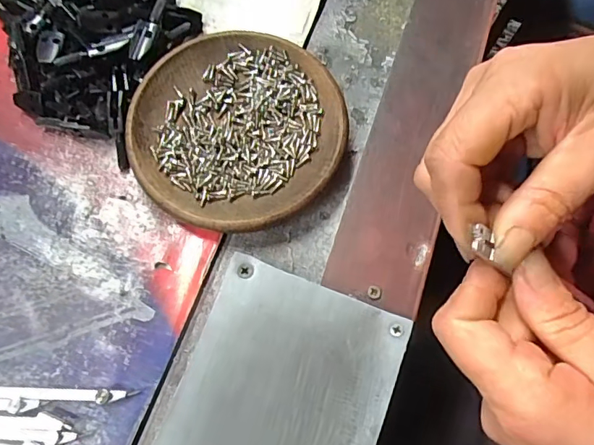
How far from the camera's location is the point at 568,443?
0.521ft

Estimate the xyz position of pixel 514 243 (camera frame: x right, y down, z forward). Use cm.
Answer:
(8.3, 0.8, 18.2)

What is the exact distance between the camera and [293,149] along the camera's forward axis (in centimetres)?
25.8

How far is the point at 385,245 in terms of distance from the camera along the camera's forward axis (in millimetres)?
249

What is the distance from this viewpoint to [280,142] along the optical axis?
0.26m

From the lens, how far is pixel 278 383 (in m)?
0.23

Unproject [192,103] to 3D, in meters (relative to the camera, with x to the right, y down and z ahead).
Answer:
(-0.059, -0.067, 0.268)

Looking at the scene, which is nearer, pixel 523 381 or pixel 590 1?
pixel 523 381

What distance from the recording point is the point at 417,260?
246 mm

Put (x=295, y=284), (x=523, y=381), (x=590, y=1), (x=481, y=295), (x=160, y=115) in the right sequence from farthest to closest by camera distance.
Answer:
(x=590, y=1), (x=160, y=115), (x=295, y=284), (x=481, y=295), (x=523, y=381)

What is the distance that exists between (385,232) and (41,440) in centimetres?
19.2

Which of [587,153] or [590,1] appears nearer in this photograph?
[587,153]

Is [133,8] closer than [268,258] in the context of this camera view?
No

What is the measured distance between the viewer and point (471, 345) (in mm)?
179

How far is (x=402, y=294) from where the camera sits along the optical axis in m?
0.24

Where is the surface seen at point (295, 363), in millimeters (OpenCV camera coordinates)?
(-1, 68, 228)

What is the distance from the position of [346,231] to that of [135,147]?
120 millimetres

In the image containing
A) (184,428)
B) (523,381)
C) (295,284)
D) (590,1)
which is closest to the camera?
(523,381)

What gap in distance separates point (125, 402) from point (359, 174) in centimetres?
16.6

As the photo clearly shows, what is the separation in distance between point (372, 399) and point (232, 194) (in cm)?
12.3

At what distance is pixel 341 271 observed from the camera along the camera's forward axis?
0.25m

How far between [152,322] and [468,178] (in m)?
0.16

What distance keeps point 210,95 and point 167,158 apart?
4.5 cm
